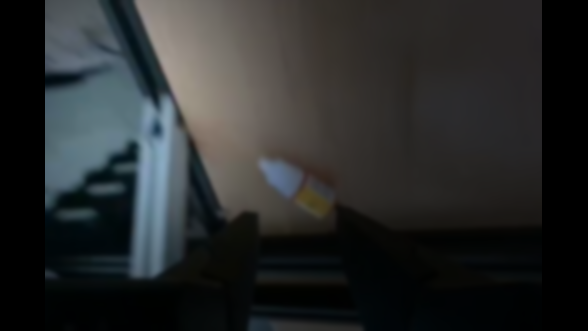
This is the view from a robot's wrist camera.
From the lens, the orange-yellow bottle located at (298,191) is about 19.0 cm away.
